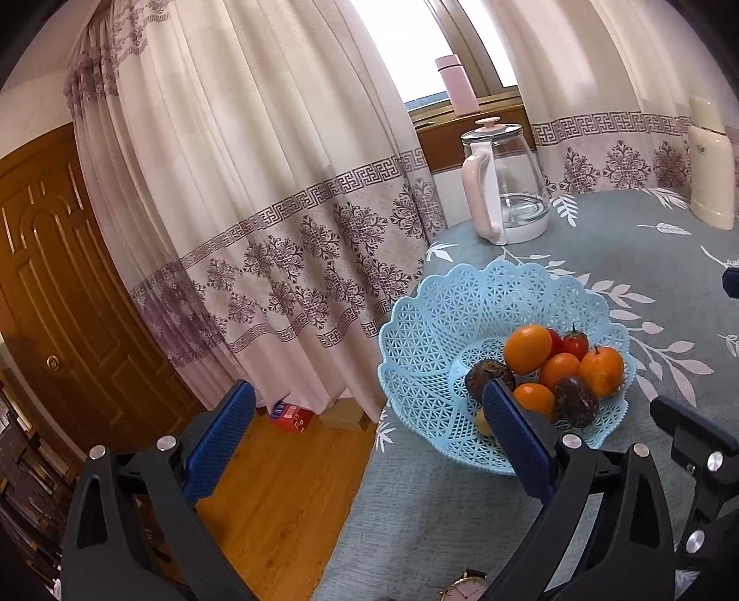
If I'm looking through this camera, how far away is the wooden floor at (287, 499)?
89.6 cm
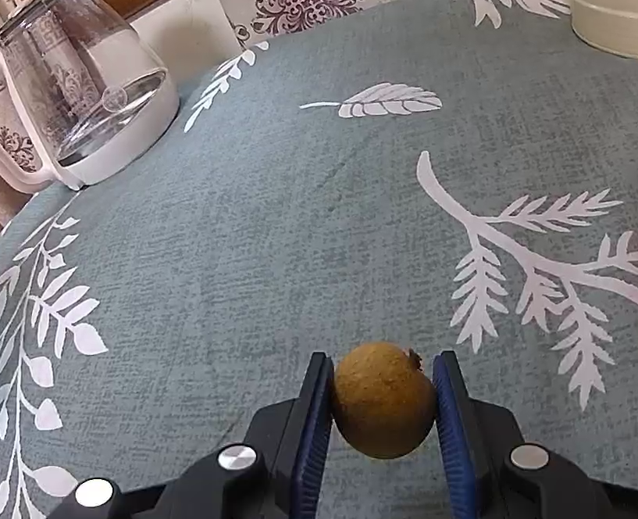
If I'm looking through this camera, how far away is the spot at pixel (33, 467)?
19.5 cm
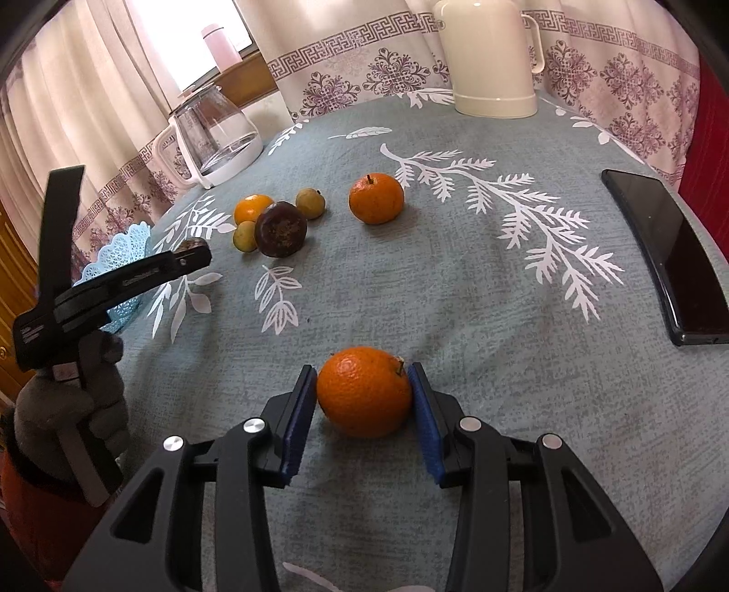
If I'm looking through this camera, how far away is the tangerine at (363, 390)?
9.3 cm
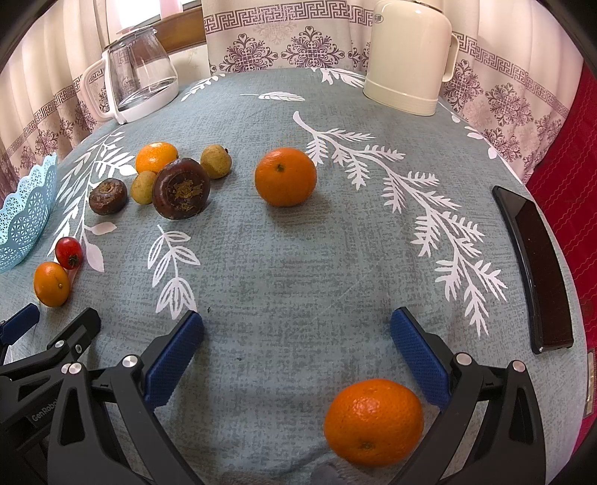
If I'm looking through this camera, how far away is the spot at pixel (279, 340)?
10.3 cm
